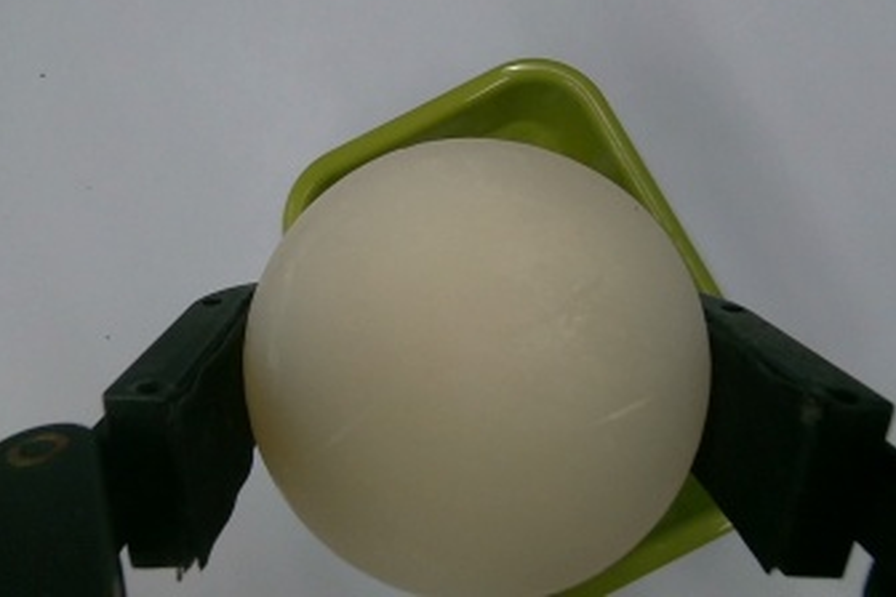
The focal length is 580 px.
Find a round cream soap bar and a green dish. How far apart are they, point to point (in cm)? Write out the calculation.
Round cream soap bar: pixel (478, 369), depth ≈ 7.3 cm
Green dish: pixel (532, 102), depth ≈ 16.0 cm
Offset across the image ≈ 6.5 cm
Depth offset = 16.0 - 7.3 = 8.7 cm
Total distance = √(offset across the image² + depth offset²) = √(6.5² + 8.7²) = 10.9 cm
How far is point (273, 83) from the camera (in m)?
0.196
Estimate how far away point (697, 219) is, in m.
0.180
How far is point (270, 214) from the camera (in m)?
0.190
